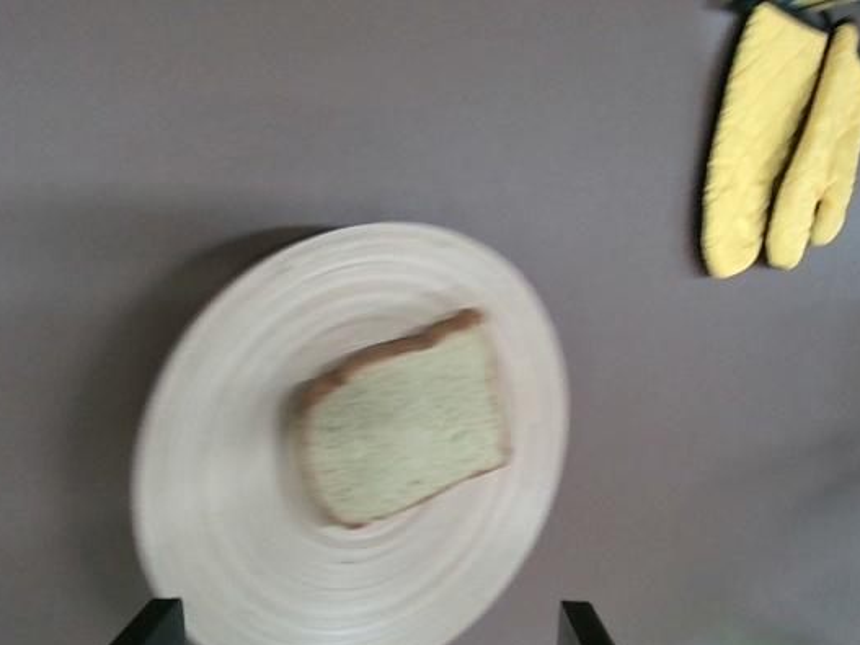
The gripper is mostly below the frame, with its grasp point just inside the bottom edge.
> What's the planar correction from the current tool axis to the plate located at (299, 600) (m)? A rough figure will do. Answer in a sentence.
It's 0.06 m to the left and 0.09 m down in the gripper's frame.
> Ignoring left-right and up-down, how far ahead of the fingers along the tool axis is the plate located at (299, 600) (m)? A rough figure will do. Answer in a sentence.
The approach-axis offset between the TCP and the plate located at (299, 600) is 0.24 m.
